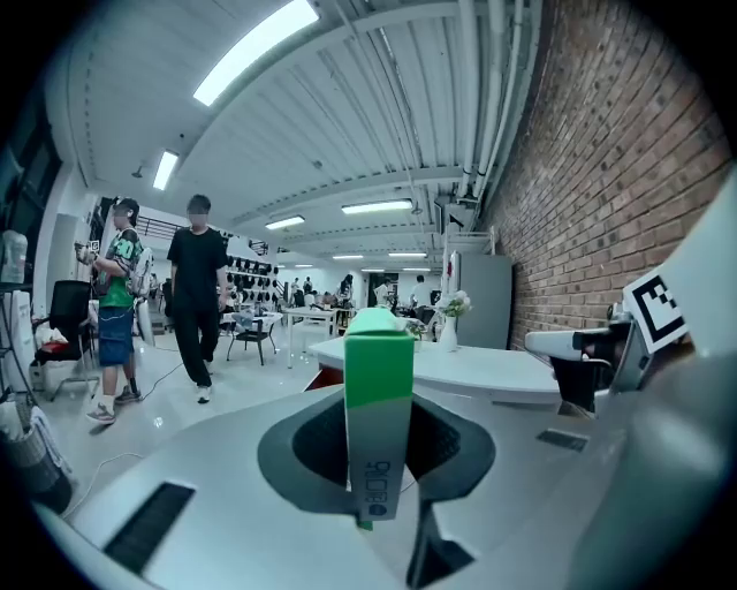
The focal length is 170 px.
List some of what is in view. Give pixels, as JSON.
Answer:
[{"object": "small green box", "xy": [379, 386]}]

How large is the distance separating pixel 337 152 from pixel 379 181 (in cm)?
73.1

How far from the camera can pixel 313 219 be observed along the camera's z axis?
3952mm

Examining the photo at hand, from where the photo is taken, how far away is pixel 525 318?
120.3 cm

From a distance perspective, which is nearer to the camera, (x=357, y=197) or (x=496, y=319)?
(x=496, y=319)

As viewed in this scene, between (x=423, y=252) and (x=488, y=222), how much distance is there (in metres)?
2.287

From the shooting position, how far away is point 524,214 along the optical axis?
1.148 m

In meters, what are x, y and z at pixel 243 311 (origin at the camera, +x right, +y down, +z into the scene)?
(-1.718, 0.207, 2.028)

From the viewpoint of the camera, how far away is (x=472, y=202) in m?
2.167

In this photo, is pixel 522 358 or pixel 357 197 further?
pixel 357 197

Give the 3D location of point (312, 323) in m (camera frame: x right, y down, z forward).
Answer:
(-0.859, 0.394, 2.447)

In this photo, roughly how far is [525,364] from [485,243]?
6.085ft

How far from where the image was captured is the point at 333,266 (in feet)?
15.926

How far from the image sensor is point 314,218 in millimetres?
3915

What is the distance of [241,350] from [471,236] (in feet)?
12.440

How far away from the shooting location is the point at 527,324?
1158 millimetres

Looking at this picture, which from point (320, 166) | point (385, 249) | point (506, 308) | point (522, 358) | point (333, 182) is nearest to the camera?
point (522, 358)

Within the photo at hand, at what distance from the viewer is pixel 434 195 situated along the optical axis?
268.1 cm
